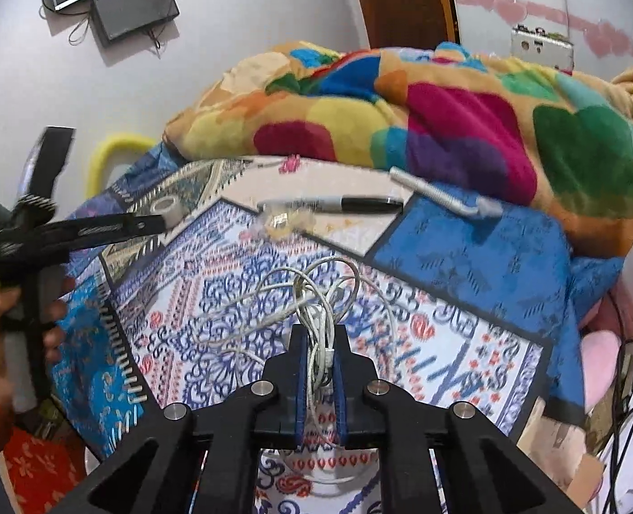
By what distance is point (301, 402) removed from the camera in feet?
0.244

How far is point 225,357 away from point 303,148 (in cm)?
28.9

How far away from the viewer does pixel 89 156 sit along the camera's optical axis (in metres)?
0.836

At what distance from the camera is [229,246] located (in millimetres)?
235

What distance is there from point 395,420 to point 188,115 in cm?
72.5

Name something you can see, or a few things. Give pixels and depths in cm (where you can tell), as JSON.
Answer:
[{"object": "pink plush", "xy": [601, 373]}, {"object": "black marker", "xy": [344, 203], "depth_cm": 22.0}, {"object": "tape roll", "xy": [166, 206], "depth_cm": 29.2}, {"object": "colourful blanket", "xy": [412, 116], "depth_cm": 28.6}, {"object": "crumpled clear wrapper", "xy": [284, 222]}, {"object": "tangled white cable", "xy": [322, 292]}]

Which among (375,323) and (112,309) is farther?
(112,309)

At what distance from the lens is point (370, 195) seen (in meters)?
0.232

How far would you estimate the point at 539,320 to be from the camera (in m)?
0.121

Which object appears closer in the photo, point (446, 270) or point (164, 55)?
point (446, 270)

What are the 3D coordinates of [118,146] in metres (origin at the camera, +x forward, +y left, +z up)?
(0.909, 0.852, 0.489)

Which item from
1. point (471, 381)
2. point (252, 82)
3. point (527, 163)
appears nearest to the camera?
point (471, 381)

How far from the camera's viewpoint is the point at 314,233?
0.218m

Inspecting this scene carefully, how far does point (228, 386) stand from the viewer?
0.145 metres

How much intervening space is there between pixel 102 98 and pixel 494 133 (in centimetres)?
135.9

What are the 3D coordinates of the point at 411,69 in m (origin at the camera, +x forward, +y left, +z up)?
(0.292, -0.126, 0.250)

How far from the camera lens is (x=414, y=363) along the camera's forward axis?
5.15 inches
